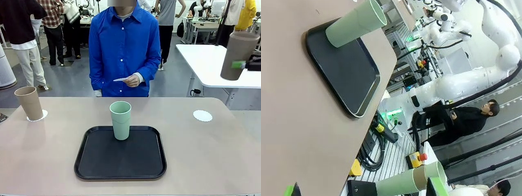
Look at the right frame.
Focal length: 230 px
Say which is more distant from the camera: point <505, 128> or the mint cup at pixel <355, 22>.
Point <505, 128>, I'd say.
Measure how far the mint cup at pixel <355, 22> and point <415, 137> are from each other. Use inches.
Looks like 37.5 inches.
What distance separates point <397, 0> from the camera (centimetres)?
The depth is 239.7 centimetres.
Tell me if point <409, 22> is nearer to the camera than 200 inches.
yes
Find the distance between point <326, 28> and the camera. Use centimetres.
I'd say 62.4 centimetres.
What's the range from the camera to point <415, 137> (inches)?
54.7 inches, roughly.
